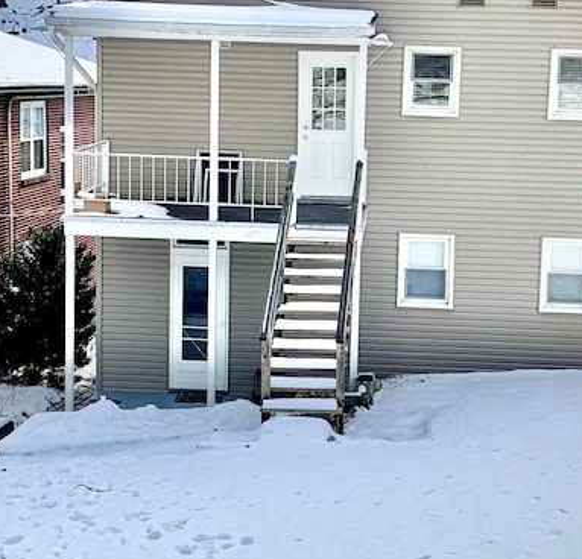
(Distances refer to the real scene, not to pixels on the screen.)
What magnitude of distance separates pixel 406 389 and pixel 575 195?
14.0ft

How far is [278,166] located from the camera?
1582 centimetres

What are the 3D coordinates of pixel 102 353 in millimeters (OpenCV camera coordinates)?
(-3129, 1217, 16364)

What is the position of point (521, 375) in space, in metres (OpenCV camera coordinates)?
(3.76, 1.57, 15.51)

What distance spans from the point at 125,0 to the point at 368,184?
5.03 metres

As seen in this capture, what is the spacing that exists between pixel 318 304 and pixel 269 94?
12.7 ft

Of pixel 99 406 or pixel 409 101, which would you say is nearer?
pixel 99 406

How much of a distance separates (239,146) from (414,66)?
3.18 m

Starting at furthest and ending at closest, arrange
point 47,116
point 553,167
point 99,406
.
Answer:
point 47,116
point 553,167
point 99,406

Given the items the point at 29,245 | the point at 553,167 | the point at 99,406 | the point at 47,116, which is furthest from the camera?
the point at 47,116

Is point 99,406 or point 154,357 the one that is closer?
point 99,406

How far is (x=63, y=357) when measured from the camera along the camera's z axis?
748 inches

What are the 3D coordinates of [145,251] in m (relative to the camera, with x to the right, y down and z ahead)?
(-2.41, -0.47, 16.12)

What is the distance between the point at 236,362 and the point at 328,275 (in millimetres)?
2950

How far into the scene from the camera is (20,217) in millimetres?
21474

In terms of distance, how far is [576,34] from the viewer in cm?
1506

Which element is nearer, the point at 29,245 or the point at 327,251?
the point at 327,251

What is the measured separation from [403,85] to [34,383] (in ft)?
30.4

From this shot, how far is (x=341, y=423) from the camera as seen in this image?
12502 millimetres

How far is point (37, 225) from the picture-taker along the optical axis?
22.4 m

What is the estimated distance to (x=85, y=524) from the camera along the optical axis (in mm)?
9014

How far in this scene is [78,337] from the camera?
742 inches

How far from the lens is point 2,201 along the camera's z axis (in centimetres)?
2068
